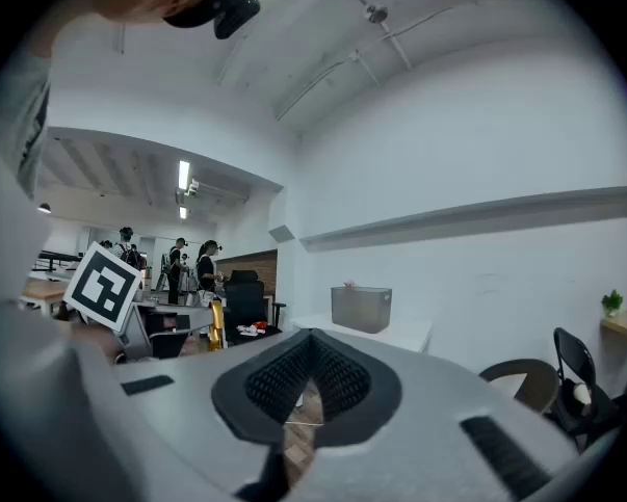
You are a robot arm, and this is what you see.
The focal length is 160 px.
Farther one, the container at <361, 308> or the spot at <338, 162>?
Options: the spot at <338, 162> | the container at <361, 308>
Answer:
the spot at <338, 162>
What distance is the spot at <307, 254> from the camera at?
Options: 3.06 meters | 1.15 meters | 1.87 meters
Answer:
1.87 meters
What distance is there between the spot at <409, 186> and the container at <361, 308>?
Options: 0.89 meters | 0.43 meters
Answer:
0.89 meters
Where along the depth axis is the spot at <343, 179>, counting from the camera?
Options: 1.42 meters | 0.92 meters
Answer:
1.42 meters
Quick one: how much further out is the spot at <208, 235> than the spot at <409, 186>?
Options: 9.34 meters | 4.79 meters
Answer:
4.79 meters
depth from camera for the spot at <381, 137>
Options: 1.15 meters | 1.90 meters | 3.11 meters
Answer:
1.15 meters
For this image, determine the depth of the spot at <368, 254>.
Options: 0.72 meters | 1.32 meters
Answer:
1.32 meters
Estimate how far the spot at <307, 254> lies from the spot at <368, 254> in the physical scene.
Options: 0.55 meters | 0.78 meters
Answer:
0.78 meters
